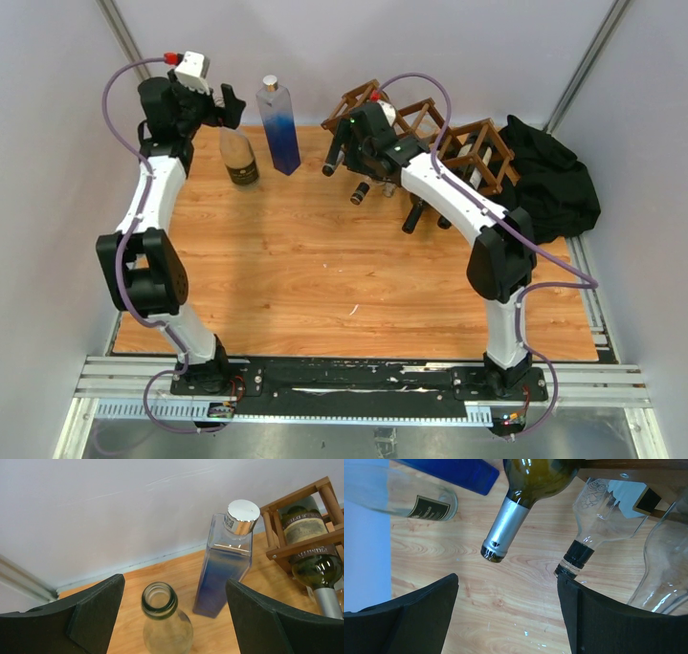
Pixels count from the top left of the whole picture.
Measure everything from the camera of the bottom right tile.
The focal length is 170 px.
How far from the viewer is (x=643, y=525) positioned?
0.855ft

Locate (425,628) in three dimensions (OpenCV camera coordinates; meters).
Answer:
(-0.049, 0.040, 0.095)

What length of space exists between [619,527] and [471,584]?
1.084 feet

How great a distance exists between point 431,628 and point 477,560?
307mm

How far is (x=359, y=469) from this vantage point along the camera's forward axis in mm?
258

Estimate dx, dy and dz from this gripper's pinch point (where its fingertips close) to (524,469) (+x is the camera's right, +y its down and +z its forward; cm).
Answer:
(1.4, -9.4, 0.1)

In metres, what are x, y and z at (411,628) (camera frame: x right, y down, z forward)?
(-0.049, 0.034, 0.082)

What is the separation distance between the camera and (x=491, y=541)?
185 mm

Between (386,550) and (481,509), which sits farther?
(386,550)

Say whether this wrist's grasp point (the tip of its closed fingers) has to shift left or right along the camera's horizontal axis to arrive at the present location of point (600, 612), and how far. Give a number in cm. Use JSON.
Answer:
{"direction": "right", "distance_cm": 4.3}

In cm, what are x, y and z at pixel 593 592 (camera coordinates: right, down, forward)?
(4.6, 2.2, 10.1)

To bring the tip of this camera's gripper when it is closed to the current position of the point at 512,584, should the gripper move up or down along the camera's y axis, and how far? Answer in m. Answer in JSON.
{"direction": "down", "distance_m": 0.042}

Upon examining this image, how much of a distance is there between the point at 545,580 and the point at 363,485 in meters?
0.333

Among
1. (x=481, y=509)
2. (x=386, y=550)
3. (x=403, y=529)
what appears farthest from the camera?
(x=386, y=550)

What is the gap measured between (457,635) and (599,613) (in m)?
0.456

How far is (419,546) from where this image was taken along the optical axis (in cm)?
49.1

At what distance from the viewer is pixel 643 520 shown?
186 millimetres

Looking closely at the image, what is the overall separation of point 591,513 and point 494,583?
0.831 feet

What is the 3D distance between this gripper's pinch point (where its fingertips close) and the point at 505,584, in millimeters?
230

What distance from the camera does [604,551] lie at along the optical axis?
0.942 feet

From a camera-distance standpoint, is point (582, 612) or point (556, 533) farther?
point (556, 533)

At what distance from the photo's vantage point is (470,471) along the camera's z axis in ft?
0.997

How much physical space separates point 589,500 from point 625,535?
56 millimetres

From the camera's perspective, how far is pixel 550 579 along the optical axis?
1.085 feet

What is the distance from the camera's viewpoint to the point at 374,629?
0.061 m

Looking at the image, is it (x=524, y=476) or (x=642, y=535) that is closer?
(x=524, y=476)

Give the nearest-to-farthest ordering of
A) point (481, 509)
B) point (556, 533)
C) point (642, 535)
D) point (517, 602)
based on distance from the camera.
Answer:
point (642, 535) → point (556, 533) → point (517, 602) → point (481, 509)
